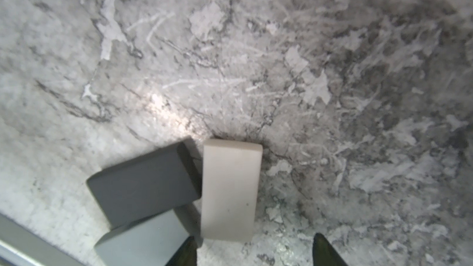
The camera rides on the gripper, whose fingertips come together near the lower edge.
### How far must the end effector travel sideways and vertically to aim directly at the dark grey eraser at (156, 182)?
left 4.5 cm, up 3.1 cm

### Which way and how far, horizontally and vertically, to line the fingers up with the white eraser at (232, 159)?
left 1.1 cm, up 4.2 cm

